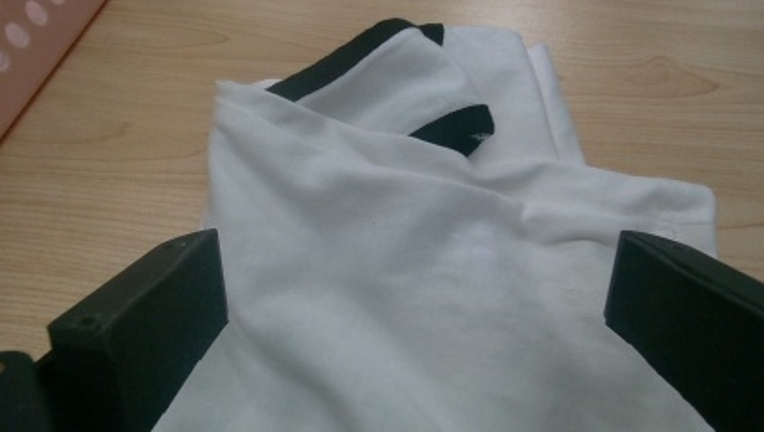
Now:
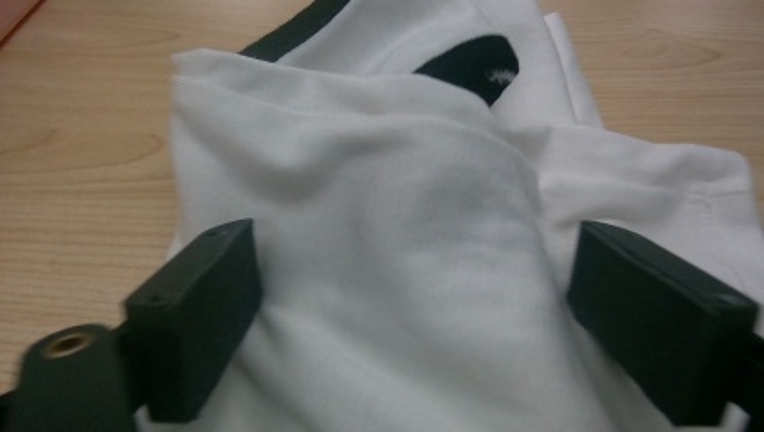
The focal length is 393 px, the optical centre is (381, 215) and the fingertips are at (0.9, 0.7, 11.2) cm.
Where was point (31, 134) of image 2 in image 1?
[107, 126]
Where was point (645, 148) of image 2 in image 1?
[621, 181]
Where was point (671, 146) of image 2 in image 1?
[644, 180]
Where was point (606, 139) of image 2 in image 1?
[585, 173]
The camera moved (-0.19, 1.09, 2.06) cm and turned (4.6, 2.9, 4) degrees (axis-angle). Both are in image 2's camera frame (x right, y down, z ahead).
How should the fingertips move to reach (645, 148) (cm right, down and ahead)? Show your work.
Match in image 1: (621, 181)
Lens distortion: small
Without the rotation = (621, 181) rotated by (-4.6, -2.9, -4) degrees = (592, 198)
Disparity in x = 592 - 645 = -53 px
Pixels from centre = 592 - 381 = 211 px
Depth = (focal length × move right - pixels from centre × move ahead) / disparity = (393 × (-0.19) - 211 × 2.06) / (-53) = (-74.67 - 434.66) / (-53) = -509.33 / (-53) = 9.6 cm
Right of the camera = (x - centre x) × depth / focal length = (645 - 381) × 9.6 / 393 = 6.4 cm
Down from the camera = (y - centre y) × depth / focal length = (148 - 215) × 9.6 / 393 = -1.6 cm
From the fingertips = (right, down, depth) - fingertips = (6.4, -1.6, 9.6) - (0.9, 0.7, 11.2) = (5.5, -2.3, -1.6) cm
Would closing now pinch that exact spot? no
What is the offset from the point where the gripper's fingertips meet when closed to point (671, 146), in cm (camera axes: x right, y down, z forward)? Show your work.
Match in image 1: (644, 180)
Lens distortion: small
Without the rotation = (644, 180) rotated by (-4.6, -2.9, -4) degrees = (613, 195)
Disparity in x = 613 - 671 = -58 px
Pixels from centre = 613 - 381 = 232 px
Depth = (focal length × move right - pixels from centre × move ahead) / disparity = (393 × (-0.19) - 232 × 2.06) / (-58) = (-74.67 - 477.92) / (-58) = -552.59 / (-58) = 9.5 cm
Right of the camera = (x - centre x) × depth / focal length = (671 - 381) × 9.5 / 393 = 7.0 cm
Down from the camera = (y - centre y) × depth / focal length = (146 - 215) × 9.5 / 393 = -1.7 cm
From the fingertips = (right, down, depth) - fingertips = (7.0, -1.7, 9.5) - (0.9, 0.7, 11.2) = (6.1, -2.4, -1.7) cm
Would closing now pinch that exact spot? no
